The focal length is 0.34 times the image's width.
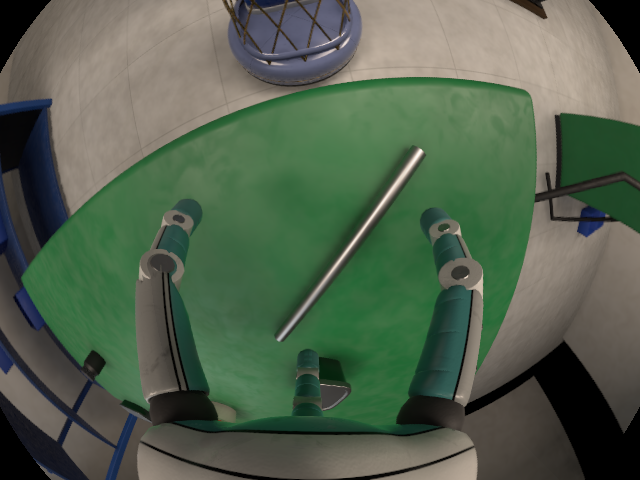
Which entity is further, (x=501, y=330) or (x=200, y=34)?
(x=501, y=330)

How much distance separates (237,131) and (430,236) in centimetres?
16.9

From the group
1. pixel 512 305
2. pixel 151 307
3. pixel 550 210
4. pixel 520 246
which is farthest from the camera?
pixel 512 305

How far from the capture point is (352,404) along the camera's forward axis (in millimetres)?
377

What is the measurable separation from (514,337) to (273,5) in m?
3.685

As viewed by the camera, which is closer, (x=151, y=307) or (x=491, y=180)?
(x=151, y=307)

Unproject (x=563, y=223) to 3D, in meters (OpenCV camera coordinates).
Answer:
(2.353, -0.159, 1.134)

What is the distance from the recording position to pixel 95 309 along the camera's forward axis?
0.263m

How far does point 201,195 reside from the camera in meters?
0.185

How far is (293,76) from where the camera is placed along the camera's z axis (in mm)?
675

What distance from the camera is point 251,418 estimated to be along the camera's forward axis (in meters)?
0.427

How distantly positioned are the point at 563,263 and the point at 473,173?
9.551 feet

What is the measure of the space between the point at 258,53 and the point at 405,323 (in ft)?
2.996

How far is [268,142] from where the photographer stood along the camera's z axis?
168 mm

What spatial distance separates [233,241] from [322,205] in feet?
0.314

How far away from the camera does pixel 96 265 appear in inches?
8.57

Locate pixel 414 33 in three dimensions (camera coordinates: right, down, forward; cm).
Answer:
(48.0, -104.9, 67.0)

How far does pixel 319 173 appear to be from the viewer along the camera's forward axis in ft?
0.595

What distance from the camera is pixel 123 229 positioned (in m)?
0.195

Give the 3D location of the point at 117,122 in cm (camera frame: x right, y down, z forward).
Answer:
(-124.7, -72.3, 77.6)

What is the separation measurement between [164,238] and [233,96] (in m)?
1.066

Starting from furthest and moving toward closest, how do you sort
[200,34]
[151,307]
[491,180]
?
[200,34], [491,180], [151,307]

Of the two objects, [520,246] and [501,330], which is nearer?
[520,246]
